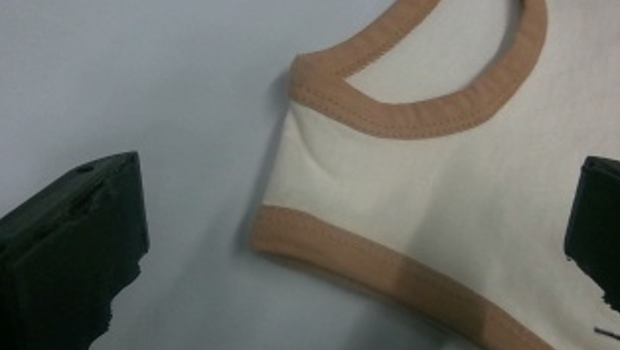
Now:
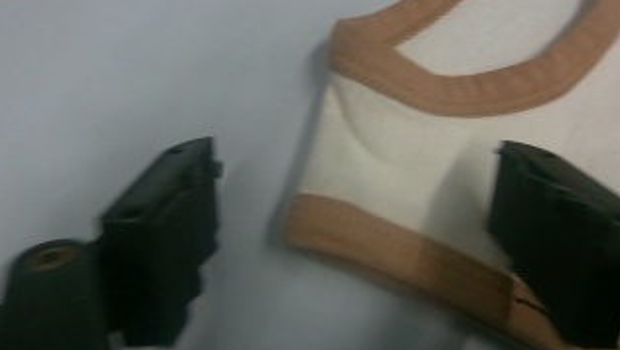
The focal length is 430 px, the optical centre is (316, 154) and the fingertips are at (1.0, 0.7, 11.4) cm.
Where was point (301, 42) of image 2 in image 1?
[262, 73]
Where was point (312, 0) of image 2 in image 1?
[274, 36]
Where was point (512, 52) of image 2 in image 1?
[444, 84]
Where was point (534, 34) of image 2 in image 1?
[462, 69]
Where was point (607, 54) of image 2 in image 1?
[521, 86]
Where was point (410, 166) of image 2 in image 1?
[358, 181]
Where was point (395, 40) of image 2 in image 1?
[346, 72]
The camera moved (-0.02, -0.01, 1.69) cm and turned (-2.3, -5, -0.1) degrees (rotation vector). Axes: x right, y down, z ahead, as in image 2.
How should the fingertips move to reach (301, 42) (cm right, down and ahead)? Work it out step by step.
Match in image 1: (262, 73)
Lens distortion: small
Without the rotation = (262, 73) rotated by (2.3, 5, 0.1) degrees = (300, 56)
Shift in y = 56 - 42 = 14 px
Pixels from centre = 56 - 154 = -98 px
Depth = (focal length · move down - pixels from centre · move ahead) / shift = (430 · (-0.01) - (-98) · 1.69) / 14 = (-4.3 - (-165.62)) / 14 = 161.32 / 14 = 11.5 cm
Right of the camera = (x - centre x) · depth / focal length = (301 - 316) · 11.5 / 430 = -0.4 cm
Down from the camera = (y - centre y) · depth / focal length = (42 - 154) · 11.5 / 430 = -3.0 cm
Offset = (right, down, depth) - fingertips = (-0.4, -3.0, 11.5) - (1.0, 0.7, 11.4) = (-1.4, -3.7, 0.1) cm
Is that point where the fingertips would close? no
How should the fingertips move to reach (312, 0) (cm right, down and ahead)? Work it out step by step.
Match in image 1: (274, 36)
Lens distortion: small
Without the rotation = (274, 36) rotated by (2.3, 5, 0.1) degrees = (312, 18)
Shift in y = 18 - 0 = 18 px
Pixels from centre = 18 - 154 = -136 px
Depth = (focal length · move down - pixels from centre · move ahead) / shift = (430 · (-0.01) - (-136) · 1.69) / 18 = (-4.3 - (-229.84)) / 18 = 225.54 / 18 = 12.5 cm
Right of the camera = (x - centre x) · depth / focal length = (312 - 316) · 12.5 / 430 = -0.1 cm
Down from the camera = (y - centre y) · depth / focal length = (0 - 154) · 12.5 / 430 = -4.5 cm
Offset = (right, down, depth) - fingertips = (-0.1, -4.5, 12.5) - (1.0, 0.7, 11.4) = (-1.1, -5.2, 1.1) cm
Is that point where the fingertips would close? no
